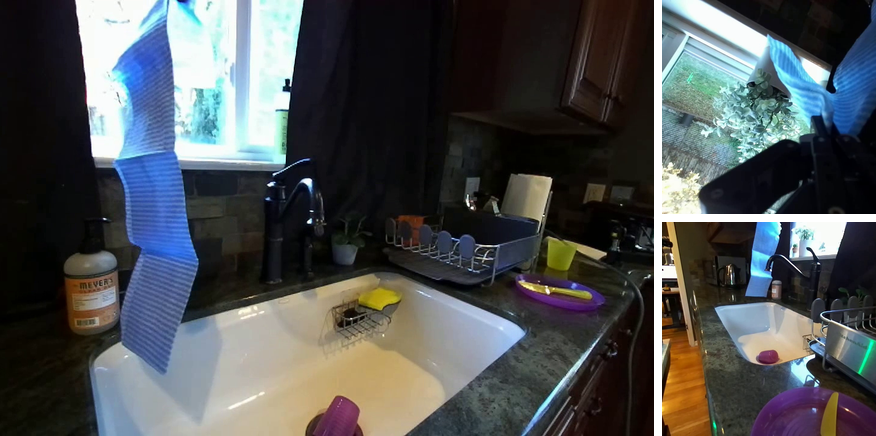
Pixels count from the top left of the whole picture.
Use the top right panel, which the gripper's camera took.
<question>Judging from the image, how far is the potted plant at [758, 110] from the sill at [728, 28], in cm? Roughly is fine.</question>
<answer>approx. 20 centimetres</answer>
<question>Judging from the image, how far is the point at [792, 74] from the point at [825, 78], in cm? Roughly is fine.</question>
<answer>approx. 33 centimetres</answer>
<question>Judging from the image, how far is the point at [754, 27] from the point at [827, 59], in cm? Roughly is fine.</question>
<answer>approx. 19 centimetres</answer>
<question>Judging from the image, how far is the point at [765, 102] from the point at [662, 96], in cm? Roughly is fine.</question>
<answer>approx. 27 centimetres</answer>
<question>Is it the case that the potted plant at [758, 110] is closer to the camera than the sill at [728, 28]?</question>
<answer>yes</answer>
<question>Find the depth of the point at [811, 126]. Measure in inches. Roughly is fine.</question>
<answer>approx. 6 inches</answer>
